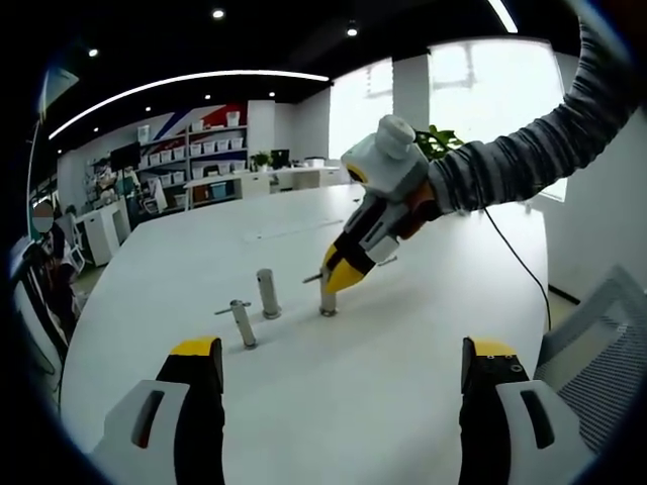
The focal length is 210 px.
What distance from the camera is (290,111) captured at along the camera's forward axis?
505.3cm

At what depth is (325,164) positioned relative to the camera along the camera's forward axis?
4.257m

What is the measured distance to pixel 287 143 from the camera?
5.263 m

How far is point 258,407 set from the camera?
0.142m

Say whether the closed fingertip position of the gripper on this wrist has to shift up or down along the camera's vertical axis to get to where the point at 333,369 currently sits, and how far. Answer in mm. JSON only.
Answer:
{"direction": "down", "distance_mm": 65}

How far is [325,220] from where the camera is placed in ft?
2.101

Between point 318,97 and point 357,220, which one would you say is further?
point 318,97

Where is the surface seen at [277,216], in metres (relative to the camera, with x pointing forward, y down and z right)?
(0.681, -0.100, -0.193)

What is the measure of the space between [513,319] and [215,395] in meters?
0.358

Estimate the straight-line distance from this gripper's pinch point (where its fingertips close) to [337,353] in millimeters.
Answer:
110

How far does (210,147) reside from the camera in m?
4.003

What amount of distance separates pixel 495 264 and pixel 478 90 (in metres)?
2.569

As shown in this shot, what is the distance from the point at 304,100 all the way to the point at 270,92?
3.267 feet

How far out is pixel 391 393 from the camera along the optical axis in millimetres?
161

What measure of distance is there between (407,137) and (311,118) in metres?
5.534

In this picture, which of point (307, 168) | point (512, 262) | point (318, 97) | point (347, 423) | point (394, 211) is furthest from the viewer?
point (318, 97)

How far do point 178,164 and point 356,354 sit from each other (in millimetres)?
5593

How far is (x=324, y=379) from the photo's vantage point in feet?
0.587

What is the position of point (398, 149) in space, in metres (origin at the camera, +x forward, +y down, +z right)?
(0.172, -0.088, 0.056)

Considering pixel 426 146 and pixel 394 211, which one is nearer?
pixel 394 211

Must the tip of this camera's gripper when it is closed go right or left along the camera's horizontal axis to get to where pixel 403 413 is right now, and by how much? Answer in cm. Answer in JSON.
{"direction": "right", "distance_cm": 5.6}

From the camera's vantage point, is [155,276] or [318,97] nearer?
[155,276]

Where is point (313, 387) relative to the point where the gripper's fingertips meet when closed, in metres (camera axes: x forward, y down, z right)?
(0.054, 0.074, -0.025)

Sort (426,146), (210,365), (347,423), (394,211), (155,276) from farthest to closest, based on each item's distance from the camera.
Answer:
(426,146) > (155,276) > (394,211) > (347,423) > (210,365)

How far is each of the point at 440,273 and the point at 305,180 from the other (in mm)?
3548

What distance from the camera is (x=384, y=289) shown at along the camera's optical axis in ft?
1.046

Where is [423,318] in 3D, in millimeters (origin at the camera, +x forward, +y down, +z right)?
(255, 95, 115)
